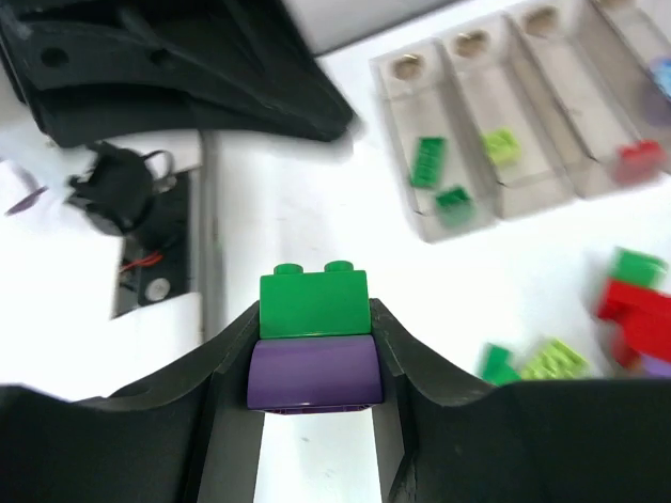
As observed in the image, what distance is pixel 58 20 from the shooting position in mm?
137

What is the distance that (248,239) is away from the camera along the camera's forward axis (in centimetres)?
52.1

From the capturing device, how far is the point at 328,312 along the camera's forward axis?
0.397 feet

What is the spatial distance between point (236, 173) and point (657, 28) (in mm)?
531

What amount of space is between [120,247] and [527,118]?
0.552 meters

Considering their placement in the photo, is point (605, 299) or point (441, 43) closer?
point (605, 299)

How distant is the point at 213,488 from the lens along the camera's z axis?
7.5cm

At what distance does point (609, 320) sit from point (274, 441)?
315 millimetres

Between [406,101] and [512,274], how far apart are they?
0.269 meters

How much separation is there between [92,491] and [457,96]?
0.496 m

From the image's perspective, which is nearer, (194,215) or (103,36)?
(103,36)

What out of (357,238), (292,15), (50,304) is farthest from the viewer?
(50,304)

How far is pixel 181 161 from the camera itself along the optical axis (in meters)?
0.625

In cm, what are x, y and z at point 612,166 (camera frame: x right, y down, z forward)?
(24.3, -7.5, 36.7)

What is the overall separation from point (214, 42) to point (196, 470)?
0.160 m

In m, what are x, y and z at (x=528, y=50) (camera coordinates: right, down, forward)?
(0.201, -0.210, 0.438)

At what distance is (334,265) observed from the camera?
133mm

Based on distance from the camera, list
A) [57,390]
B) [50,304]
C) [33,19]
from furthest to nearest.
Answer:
[50,304], [57,390], [33,19]

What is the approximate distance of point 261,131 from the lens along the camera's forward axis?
18.1 cm

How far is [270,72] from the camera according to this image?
173 mm

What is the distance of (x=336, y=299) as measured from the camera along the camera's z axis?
0.123 m

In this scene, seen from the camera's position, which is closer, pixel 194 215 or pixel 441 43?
pixel 441 43

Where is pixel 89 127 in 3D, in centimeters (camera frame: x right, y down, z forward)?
(-9.8, -5.0, 16.7)
